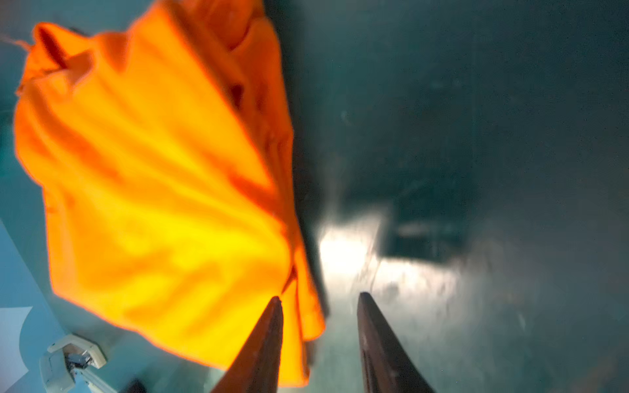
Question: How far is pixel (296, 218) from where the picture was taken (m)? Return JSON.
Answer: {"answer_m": 0.111}

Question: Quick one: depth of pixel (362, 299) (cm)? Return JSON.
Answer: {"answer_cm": 8.8}

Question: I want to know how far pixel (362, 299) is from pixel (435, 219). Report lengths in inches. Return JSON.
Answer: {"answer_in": 1.7}

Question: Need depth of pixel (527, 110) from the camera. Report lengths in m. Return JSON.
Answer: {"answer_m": 0.068}

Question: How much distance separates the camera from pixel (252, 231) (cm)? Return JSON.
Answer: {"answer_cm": 10.8}

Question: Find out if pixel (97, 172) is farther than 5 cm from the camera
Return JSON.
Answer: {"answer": true}

